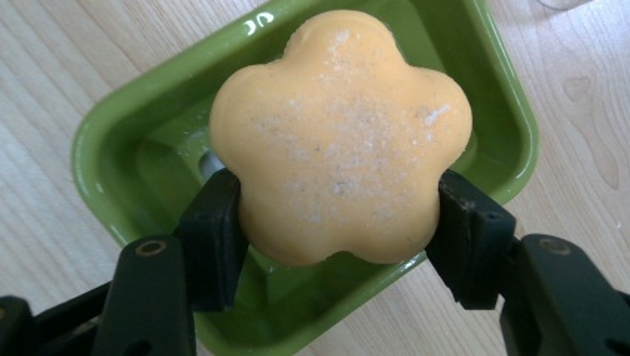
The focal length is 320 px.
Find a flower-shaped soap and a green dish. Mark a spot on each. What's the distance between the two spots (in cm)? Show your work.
Flower-shaped soap: pixel (339, 122), depth ≈ 5.8 cm
Green dish: pixel (140, 141), depth ≈ 9.8 cm
Gap across the image ≈ 5.7 cm
Depth gap = 9.8 − 5.8 = 4.0 cm
Total distance = √(gap across the image² + depth gap²) = √(5.7² + 4.0²) = 7.0 cm
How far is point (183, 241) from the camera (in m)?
0.063
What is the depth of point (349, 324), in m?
0.143
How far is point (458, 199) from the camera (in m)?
0.070
